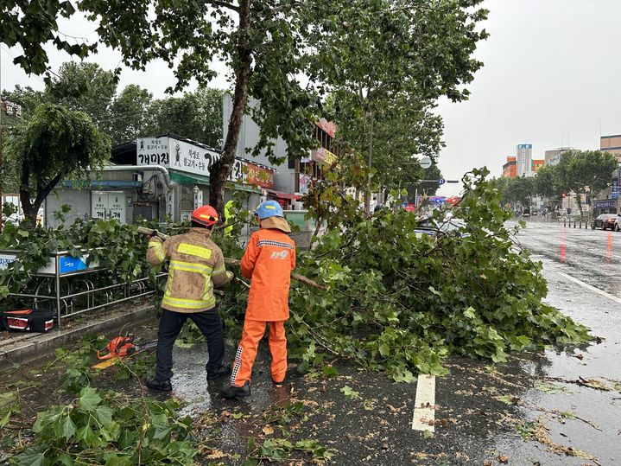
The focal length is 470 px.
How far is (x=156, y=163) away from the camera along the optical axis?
18.2 metres

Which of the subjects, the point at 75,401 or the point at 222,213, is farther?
the point at 222,213

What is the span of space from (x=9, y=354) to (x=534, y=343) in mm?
5901

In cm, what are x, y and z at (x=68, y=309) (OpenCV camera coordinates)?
(-319, 101, 626)

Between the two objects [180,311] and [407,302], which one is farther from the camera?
[407,302]

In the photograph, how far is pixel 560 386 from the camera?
4504 mm

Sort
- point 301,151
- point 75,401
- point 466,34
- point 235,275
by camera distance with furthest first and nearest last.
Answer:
point 466,34
point 301,151
point 235,275
point 75,401

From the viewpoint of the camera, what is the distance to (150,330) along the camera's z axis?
6352mm

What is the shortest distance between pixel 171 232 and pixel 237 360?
393 cm

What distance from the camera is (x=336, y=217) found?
6.71 m

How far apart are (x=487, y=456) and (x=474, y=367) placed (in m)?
1.99

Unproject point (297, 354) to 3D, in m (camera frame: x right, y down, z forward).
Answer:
(-0.14, 1.30, 5.06)

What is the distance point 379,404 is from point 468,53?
27.4 ft

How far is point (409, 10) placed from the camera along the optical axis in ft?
29.9

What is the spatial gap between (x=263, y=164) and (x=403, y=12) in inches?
976

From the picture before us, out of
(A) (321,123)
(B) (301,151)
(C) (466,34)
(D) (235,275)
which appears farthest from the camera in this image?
(A) (321,123)

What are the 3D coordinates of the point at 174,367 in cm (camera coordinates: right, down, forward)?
(-141, 138, 489)

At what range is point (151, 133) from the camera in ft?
130

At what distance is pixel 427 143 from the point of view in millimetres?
36844

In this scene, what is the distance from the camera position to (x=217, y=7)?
8.81m

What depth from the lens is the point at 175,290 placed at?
13.6ft

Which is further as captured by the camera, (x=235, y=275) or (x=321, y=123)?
(x=321, y=123)

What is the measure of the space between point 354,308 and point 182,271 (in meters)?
2.48
